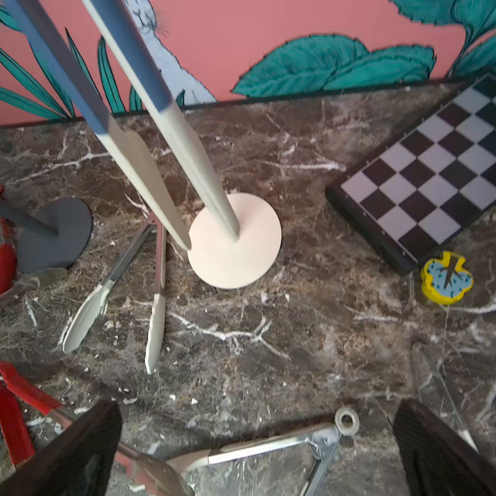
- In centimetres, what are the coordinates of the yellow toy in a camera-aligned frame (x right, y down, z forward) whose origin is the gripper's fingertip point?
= (21.5, -2.5, 21.9)
